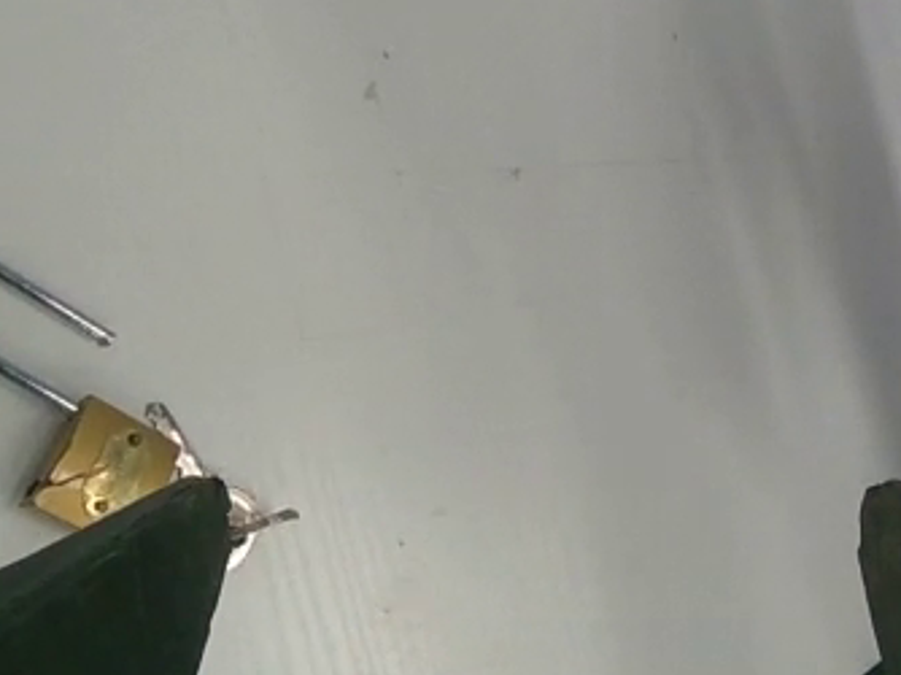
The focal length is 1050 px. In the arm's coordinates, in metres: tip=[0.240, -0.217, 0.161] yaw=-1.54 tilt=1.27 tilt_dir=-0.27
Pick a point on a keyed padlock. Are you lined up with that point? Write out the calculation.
Keyed padlock: pixel (111, 460)
Going straight down, the gripper lands at: (116, 571)
Gap right in the image: about -0.009 m
Gap up in the image: about 0.024 m
Image right, in the arm's axes = (cos(yaw), sin(yaw)) = (cos(-1.54), sin(-1.54)) = (0.031, -1.000)
Image up, in the arm's axes = (-sin(yaw), cos(yaw)) = (1.000, 0.031)
Move = gap right * image right + gap up * image up = -0.009 * (0.031, -1.000) + 0.024 * (1.000, 0.031) = (0.024, 0.010) m
Goal = tip + move = (0.240, -0.217) + (0.024, 0.010) = (0.264, -0.207) m
Length of the move = sqrt(0.024^2 + 0.010^2) = 0.026 m
Lined up (within 0.02 m)? 0.026 >= 0.02, so no
